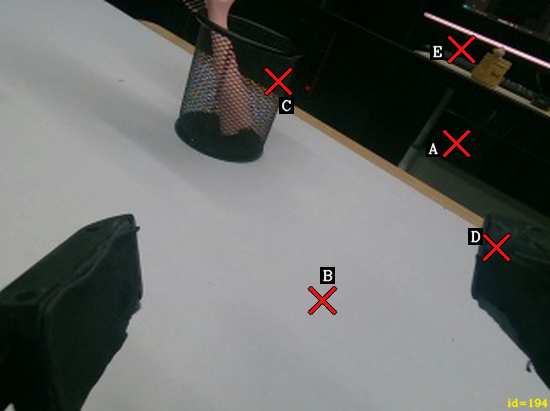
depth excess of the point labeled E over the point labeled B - 122.6cm
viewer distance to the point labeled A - 160.3cm
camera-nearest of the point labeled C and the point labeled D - the point labeled D
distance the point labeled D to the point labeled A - 171.0cm
